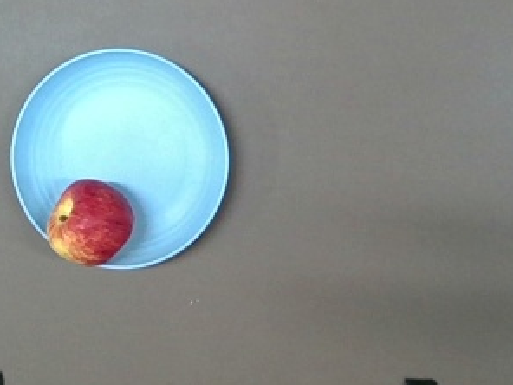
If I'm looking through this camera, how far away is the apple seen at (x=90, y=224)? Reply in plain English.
The apple seen at (x=90, y=224) sits 572 millimeters from the camera.
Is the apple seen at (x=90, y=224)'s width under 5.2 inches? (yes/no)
Yes.
